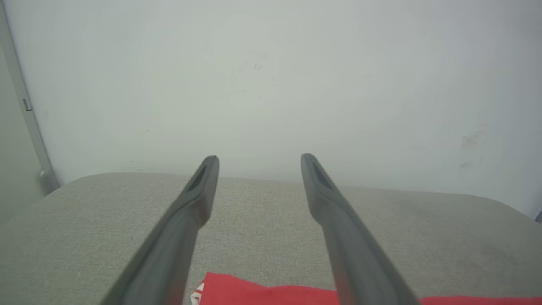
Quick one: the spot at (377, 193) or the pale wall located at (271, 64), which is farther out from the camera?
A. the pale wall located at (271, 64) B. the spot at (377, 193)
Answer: A
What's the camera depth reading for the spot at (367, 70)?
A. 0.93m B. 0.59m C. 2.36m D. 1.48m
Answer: B
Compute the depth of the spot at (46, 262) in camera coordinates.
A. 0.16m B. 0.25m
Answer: B
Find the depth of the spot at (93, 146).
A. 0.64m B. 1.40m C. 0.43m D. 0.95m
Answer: A
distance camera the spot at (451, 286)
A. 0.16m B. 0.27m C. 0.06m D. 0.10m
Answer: B
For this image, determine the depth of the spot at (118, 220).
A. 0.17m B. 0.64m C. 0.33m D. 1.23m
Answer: C
